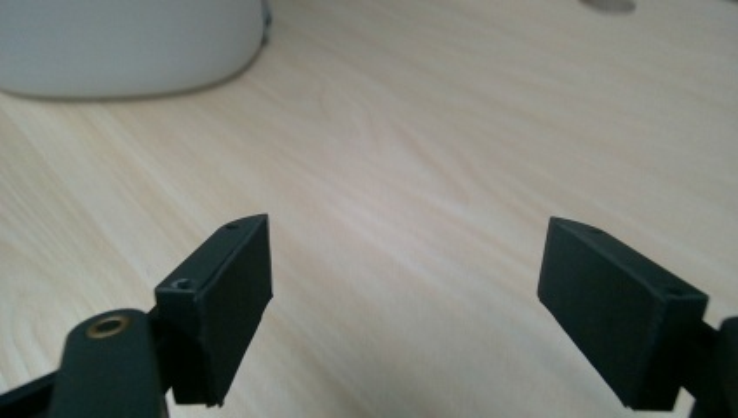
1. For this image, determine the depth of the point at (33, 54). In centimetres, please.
The camera is 20.1 centimetres from the point at (33, 54).
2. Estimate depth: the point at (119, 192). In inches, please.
I'd say 7.4 inches.
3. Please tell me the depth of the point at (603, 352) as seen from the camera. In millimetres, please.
The point at (603, 352) sits about 78 millimetres away.
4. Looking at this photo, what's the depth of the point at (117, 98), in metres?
The camera is 0.231 metres from the point at (117, 98).
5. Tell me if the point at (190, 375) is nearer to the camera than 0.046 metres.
No.
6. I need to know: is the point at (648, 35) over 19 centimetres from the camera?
Yes.
